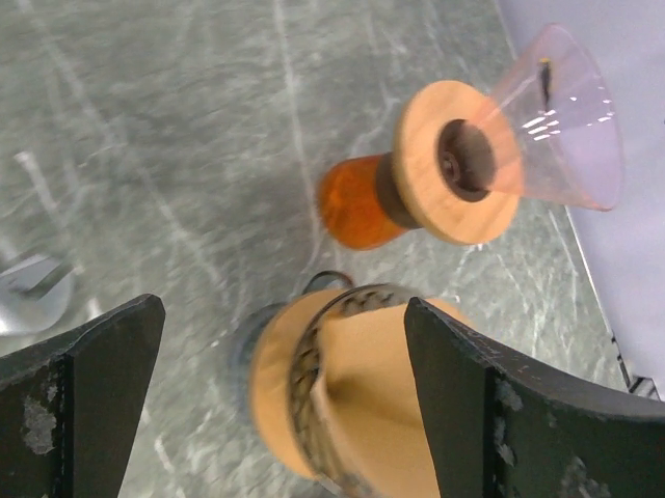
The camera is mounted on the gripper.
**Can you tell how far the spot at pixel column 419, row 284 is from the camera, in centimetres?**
Approximately 48.2 cm.

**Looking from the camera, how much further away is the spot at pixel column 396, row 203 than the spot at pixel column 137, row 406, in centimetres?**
Approximately 22.4 cm.

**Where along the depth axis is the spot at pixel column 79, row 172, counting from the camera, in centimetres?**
Approximately 31.4 cm.

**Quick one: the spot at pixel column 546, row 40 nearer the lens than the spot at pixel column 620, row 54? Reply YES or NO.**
YES.

